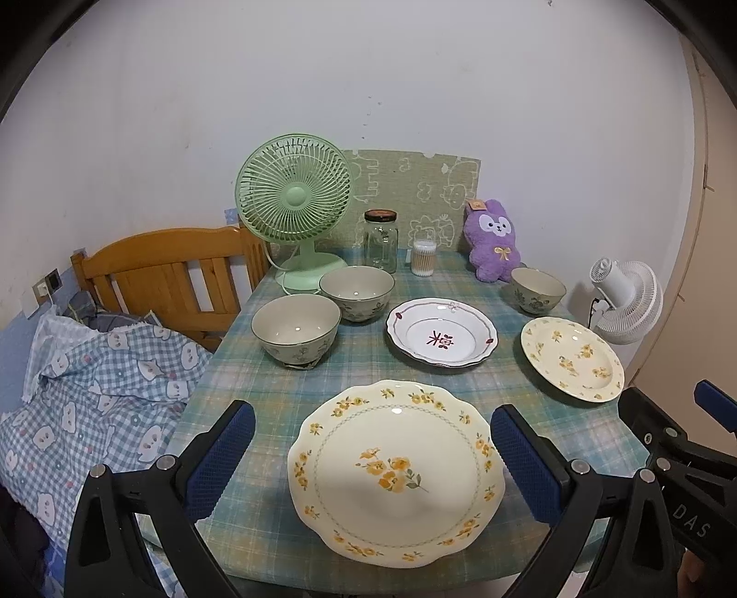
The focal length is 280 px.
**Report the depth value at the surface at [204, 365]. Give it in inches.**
28.3 inches

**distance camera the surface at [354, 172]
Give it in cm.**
63.2 centimeters

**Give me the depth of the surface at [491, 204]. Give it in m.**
0.643 meters

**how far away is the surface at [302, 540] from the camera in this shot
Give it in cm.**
20.2 centimeters

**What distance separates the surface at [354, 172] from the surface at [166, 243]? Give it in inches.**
23.7 inches

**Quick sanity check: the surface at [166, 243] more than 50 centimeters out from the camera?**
yes

